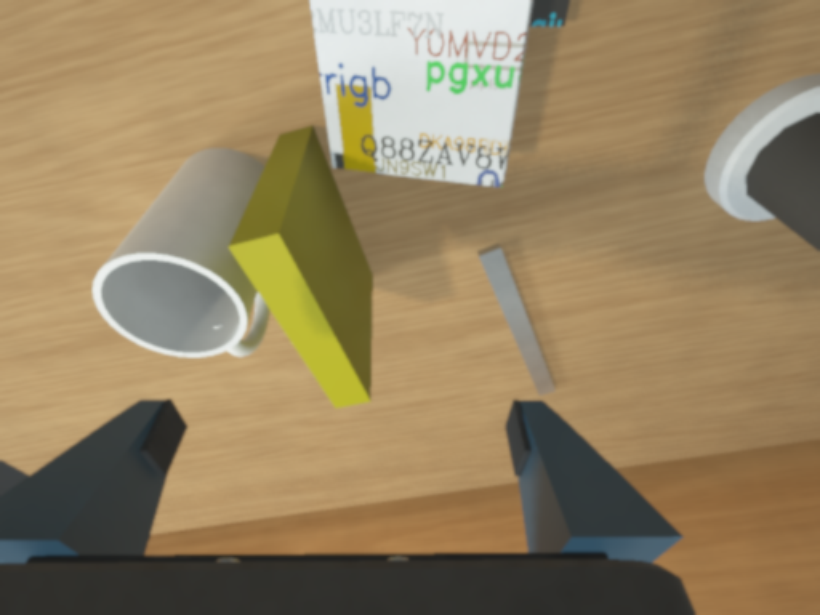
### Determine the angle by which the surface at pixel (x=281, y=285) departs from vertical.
90°

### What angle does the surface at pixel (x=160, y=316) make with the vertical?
0°

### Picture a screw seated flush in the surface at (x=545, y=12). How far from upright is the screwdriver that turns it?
0°

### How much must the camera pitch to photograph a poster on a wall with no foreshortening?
47°

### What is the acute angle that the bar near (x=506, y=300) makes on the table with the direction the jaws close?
64°

